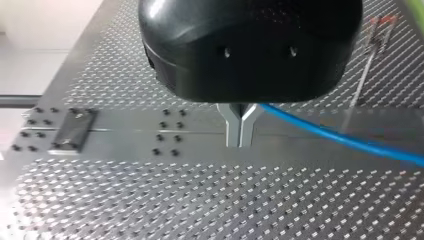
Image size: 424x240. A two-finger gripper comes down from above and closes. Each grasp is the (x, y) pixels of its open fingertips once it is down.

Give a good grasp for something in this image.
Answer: [[358, 45], [402, 28]]

